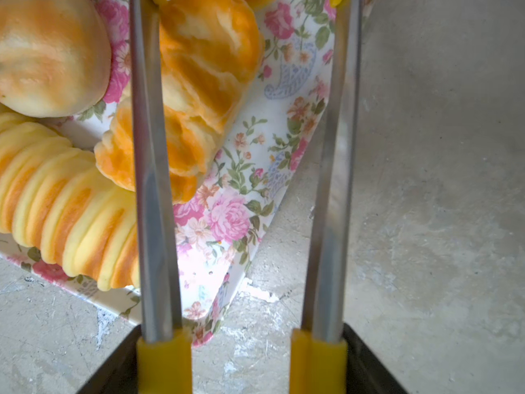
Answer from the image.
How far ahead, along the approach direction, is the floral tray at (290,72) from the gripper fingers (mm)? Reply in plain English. The axial distance from the jaws to the floral tray at (290,72) is 121mm.
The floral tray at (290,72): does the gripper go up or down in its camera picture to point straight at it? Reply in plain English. To face the floral tray at (290,72) head-on, the arm should shift in its camera frame up.
